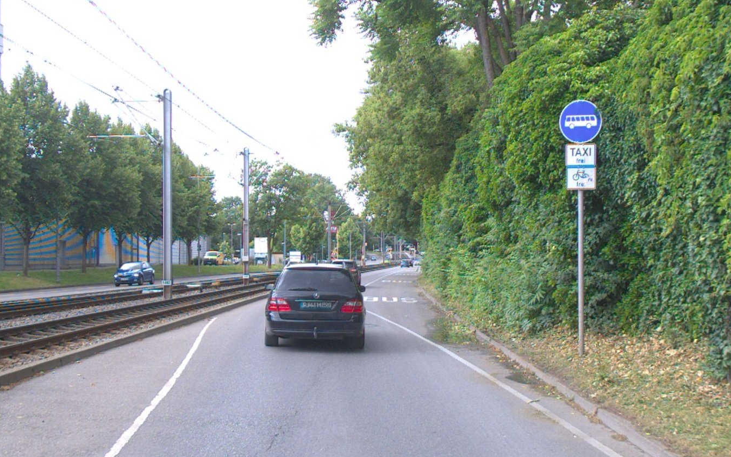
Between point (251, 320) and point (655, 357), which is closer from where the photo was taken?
point (655, 357)

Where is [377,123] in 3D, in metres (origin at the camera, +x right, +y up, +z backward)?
(0.46, 3.86, -34.12)

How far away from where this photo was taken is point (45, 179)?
55916 mm

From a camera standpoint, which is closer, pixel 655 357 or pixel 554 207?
pixel 655 357

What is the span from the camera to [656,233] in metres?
12.1

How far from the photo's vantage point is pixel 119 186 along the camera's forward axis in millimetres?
67810

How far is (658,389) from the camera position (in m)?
9.23

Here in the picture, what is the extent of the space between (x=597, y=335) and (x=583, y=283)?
80 centimetres

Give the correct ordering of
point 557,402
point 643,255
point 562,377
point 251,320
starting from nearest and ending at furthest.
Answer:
point 557,402
point 562,377
point 643,255
point 251,320

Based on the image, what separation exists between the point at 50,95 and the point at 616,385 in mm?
54358

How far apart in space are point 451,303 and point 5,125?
104 feet

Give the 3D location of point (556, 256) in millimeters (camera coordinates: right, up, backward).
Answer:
(3238, -447, -14846)

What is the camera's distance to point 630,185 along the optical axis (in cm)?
1232

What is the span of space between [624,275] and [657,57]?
4.29m

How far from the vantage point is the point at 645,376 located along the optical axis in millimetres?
10004

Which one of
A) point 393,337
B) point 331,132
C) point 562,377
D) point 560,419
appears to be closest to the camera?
point 560,419

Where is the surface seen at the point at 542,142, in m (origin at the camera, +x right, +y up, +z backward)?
(2.72, 1.25, -13.57)

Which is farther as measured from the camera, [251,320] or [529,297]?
[251,320]

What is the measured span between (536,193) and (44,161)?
49533 millimetres

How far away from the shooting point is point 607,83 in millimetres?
12891

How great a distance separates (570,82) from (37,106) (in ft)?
163

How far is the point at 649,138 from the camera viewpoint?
10.9 metres

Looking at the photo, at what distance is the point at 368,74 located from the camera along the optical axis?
35.0m
